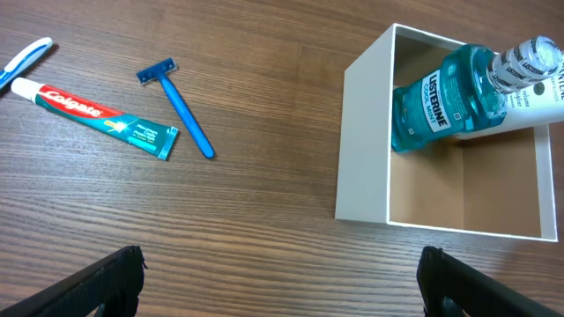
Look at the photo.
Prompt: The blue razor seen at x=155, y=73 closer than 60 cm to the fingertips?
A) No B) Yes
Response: B

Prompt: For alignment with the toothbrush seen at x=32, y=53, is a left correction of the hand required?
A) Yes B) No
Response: A

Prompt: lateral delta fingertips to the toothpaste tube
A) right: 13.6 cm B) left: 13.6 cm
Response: B

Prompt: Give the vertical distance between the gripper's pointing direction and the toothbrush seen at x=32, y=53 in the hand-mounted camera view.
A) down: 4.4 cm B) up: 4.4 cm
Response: B

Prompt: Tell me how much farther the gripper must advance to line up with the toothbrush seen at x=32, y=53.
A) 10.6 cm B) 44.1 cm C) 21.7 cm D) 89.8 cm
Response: C

